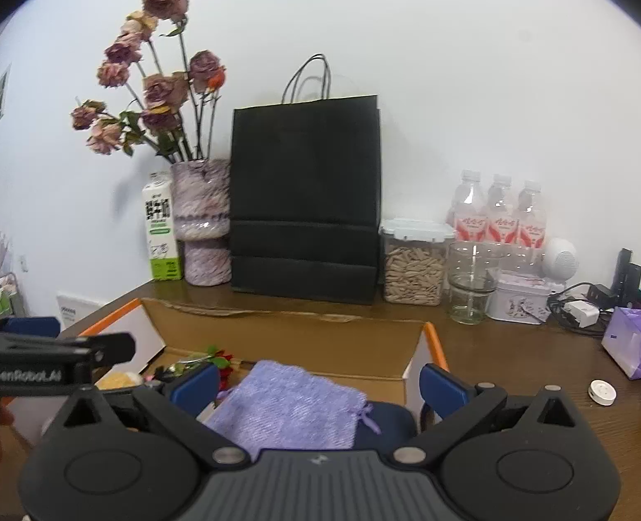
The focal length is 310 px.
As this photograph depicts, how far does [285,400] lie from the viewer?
19.4 cm

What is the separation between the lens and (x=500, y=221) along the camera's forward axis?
0.461 metres

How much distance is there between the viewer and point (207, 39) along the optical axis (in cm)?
53.7

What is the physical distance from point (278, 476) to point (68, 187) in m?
1.149

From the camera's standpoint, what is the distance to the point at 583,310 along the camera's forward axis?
0.378 metres

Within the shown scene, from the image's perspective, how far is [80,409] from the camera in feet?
0.197

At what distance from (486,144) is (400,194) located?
19.3 cm

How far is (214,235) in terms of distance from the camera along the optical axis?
0.531 metres

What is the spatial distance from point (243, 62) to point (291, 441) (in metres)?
0.665

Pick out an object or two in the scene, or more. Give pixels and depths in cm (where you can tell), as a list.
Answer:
- small white round cap (601, 392)
- purple tissue pack (628, 344)
- purple knitted pouch (290, 407): 18.9 cm

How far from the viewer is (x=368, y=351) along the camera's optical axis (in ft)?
0.943

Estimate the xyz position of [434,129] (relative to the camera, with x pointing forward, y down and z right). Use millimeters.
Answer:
(493, -240, 203)

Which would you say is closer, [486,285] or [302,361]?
[302,361]

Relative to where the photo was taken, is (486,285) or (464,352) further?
(486,285)

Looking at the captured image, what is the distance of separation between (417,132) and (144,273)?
0.746 m

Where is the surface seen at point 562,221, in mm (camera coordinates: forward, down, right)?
(461, -91, 471)

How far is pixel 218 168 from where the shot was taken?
51.4cm

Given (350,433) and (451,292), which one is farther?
(451,292)
